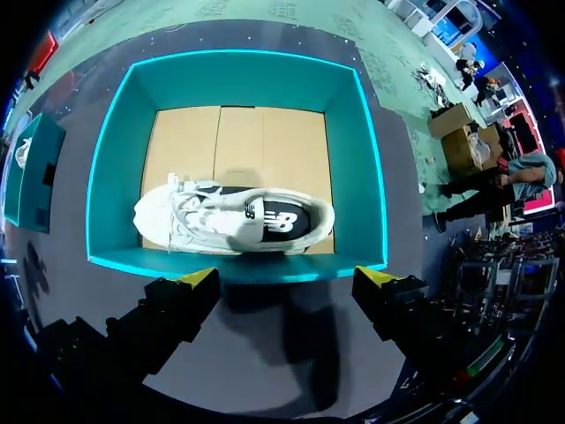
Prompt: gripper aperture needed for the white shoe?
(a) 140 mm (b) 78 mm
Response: (b) 78 mm

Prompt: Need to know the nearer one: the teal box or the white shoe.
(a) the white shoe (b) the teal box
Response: (a) the white shoe

